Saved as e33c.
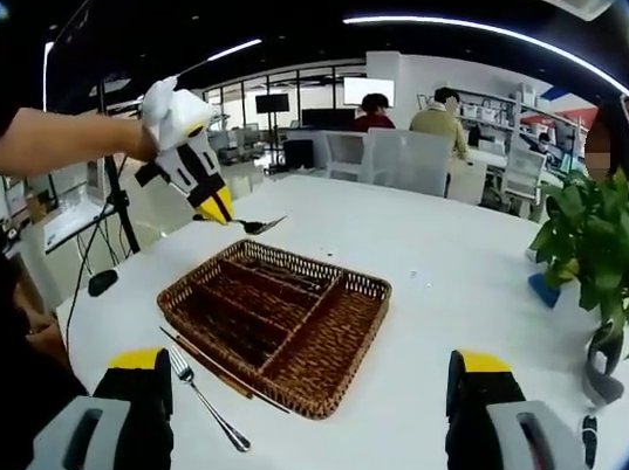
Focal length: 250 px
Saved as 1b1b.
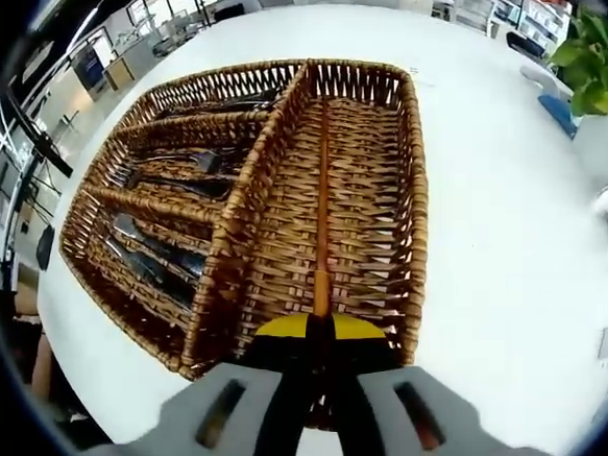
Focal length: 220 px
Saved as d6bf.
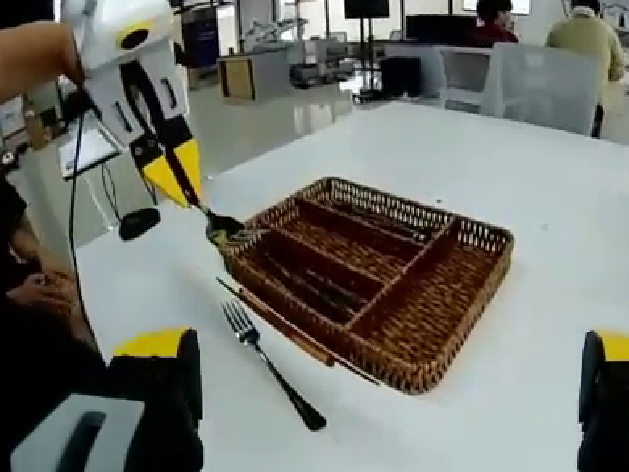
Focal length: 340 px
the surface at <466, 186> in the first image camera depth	2375 mm.
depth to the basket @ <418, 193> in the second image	103 mm.
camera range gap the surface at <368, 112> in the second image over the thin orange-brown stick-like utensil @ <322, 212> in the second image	34 mm.
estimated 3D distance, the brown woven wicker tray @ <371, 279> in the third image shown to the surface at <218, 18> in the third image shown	7238 mm.
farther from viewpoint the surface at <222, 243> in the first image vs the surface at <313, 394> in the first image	The surface at <222, 243> in the first image.
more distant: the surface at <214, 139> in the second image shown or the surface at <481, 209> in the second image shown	The surface at <214, 139> in the second image shown.
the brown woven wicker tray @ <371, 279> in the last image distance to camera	401 mm.
